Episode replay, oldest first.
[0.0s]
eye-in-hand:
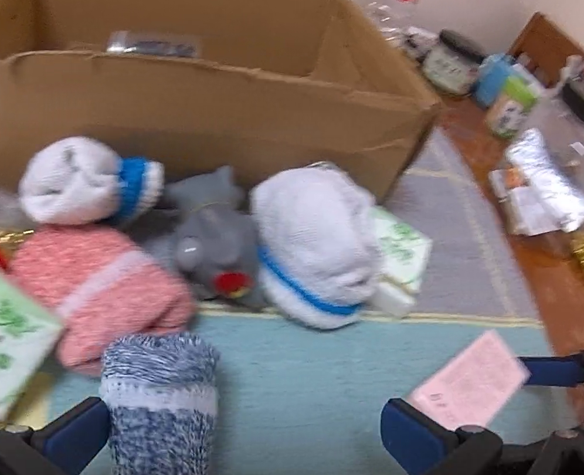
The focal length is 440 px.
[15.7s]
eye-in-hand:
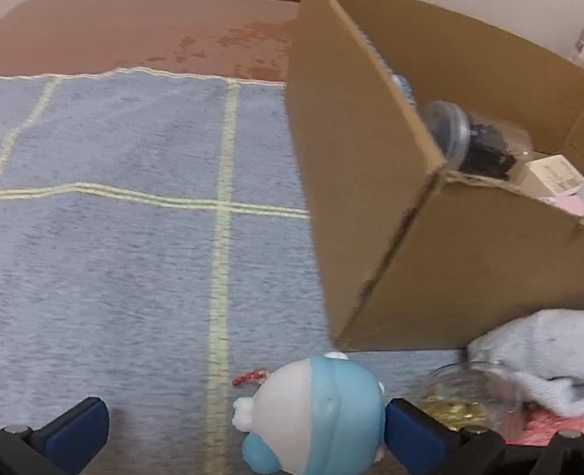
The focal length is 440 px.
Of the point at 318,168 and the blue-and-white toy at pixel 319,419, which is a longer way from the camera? the point at 318,168
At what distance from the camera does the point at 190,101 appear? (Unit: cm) 30.2 cm
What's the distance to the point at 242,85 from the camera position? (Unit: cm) 33.5 cm
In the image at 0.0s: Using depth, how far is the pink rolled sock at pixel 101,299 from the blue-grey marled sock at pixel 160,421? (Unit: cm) 6.7 cm
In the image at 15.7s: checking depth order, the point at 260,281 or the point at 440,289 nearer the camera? the point at 440,289
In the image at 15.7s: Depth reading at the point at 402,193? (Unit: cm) 13.2 cm
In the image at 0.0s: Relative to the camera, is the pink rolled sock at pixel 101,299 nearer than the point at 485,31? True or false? true
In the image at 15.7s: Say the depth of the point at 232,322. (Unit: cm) 19.1 cm
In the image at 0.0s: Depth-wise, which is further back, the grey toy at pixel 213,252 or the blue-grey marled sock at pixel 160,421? the grey toy
